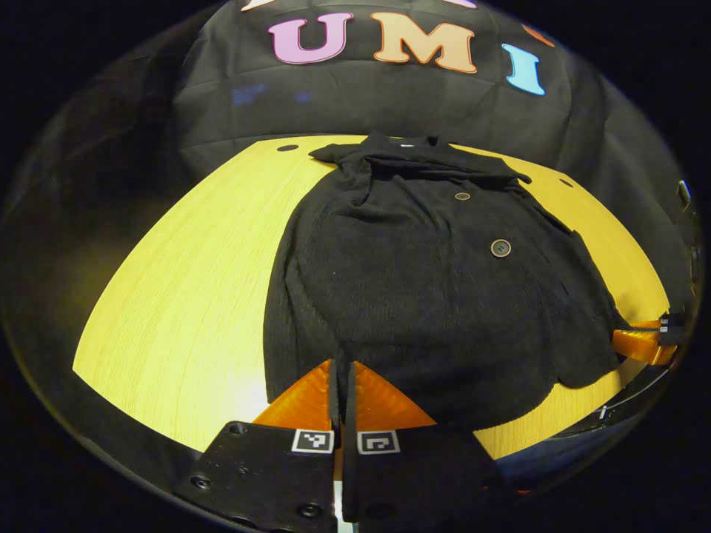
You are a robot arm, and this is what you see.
Camera-to-yellow wooden table at (184, 296) range, in inches? Number only.
6.4
Camera-to-surface at (244, 383) range, in inches? Number only.
4.7
Camera-to-black buttoned garment at (435, 274) range, in inches? Number only.
7.1
Camera-to-surface at (211, 126) range, in inches? Number only.
23.0
Camera-to-surface at (232, 257) range, in inches? Number only.
7.8
Camera-to-surface at (157, 355) range, in inches? Number only.
4.7
